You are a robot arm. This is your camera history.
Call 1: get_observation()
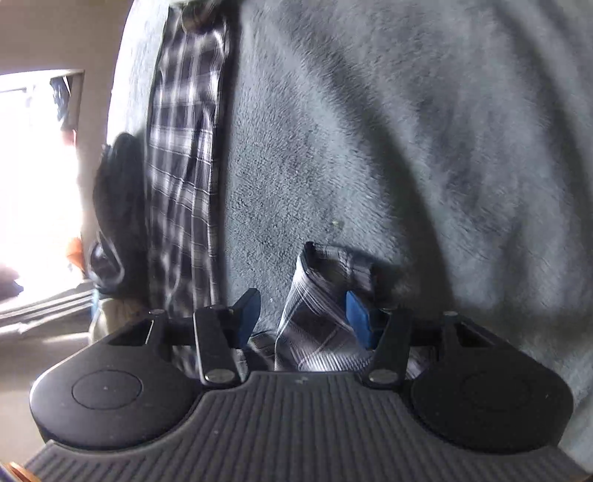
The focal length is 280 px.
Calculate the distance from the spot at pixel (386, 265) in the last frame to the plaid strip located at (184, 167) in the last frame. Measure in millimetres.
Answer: Approx. 231 mm.
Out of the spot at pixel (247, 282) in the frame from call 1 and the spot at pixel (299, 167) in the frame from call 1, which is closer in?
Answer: The spot at pixel (299, 167) in the frame from call 1.
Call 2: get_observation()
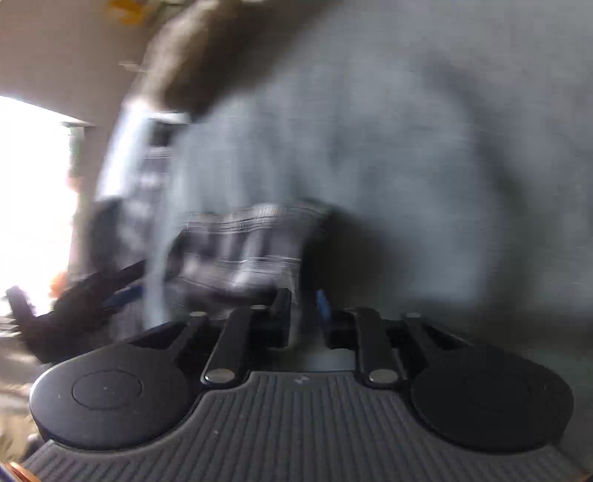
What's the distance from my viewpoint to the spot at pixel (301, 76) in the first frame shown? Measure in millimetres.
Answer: Approx. 153 mm.
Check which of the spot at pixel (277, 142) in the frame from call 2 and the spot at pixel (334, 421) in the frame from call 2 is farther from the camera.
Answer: The spot at pixel (277, 142) in the frame from call 2.
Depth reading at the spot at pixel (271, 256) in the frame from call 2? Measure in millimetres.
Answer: Approx. 161 mm.
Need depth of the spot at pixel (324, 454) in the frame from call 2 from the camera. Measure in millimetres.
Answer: Approx. 40 mm.
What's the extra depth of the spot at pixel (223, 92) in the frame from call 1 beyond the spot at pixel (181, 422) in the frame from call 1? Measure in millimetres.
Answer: Approx. 165 mm.
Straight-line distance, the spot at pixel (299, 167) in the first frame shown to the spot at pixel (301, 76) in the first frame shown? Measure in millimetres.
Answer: Approx. 61 mm.
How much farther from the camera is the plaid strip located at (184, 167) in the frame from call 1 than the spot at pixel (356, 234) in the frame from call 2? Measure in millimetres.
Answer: 85 mm.
